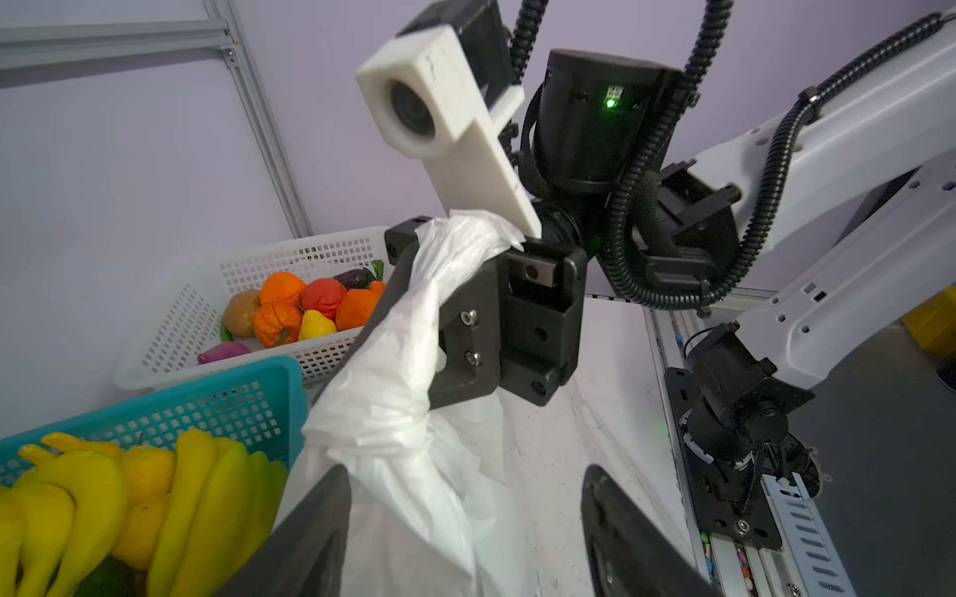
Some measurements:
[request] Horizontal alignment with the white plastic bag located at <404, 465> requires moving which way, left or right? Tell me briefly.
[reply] Hmm, left.
